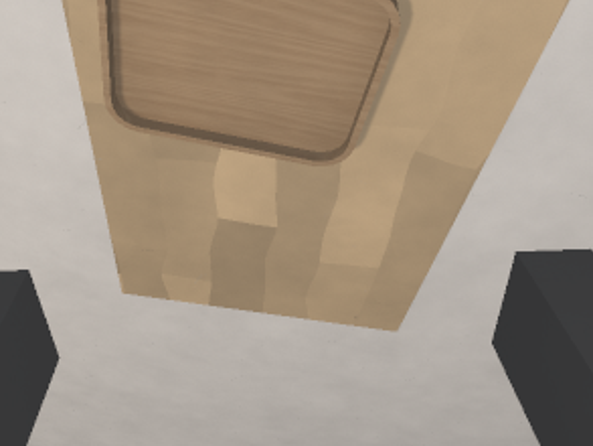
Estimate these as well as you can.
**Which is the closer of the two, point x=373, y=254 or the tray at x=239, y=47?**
The tray at x=239, y=47.

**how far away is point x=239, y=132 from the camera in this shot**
Approx. 30.5 centimeters.

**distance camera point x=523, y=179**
Approx. 32.6 centimeters.

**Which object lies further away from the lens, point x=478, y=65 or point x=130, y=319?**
Point x=130, y=319.

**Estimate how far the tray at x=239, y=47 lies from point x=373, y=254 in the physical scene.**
Approx. 18.9 centimeters.

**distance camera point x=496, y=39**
Approx. 25.3 centimeters.

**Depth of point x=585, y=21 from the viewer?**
Approx. 24.5 centimeters.

